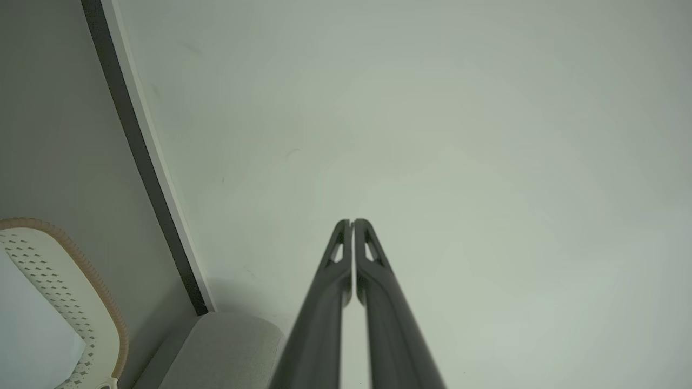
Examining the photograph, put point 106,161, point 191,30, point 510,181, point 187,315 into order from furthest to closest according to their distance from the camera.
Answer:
point 187,315 > point 510,181 > point 106,161 > point 191,30

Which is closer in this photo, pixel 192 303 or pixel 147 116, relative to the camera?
pixel 147 116

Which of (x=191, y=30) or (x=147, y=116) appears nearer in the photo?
(x=191, y=30)

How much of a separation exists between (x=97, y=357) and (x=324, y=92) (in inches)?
23.45

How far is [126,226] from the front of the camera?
0.578 m

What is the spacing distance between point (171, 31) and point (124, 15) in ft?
0.300

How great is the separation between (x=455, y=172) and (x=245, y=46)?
513 millimetres

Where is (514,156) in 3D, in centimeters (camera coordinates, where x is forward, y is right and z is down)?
(59.1, 37.8, -11.0)

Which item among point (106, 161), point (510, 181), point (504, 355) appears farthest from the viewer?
point (504, 355)

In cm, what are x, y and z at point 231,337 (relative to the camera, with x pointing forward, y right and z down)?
(63.8, -28.6, 32.5)

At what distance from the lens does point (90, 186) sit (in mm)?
489

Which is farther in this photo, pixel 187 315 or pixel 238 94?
pixel 187 315

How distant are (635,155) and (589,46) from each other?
0.289m

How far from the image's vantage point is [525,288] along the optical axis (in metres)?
0.774

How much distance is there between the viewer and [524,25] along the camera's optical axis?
1.541 feet

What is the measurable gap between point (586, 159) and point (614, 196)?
143 millimetres

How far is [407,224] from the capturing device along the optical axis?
2.236ft

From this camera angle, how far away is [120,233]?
0.562 m

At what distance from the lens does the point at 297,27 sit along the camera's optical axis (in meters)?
0.477

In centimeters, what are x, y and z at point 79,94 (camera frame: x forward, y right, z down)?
(46.0, -49.6, -20.5)

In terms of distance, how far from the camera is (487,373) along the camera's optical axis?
3.215 ft

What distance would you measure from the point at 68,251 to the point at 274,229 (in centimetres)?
41.1

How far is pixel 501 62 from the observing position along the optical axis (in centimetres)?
50.1
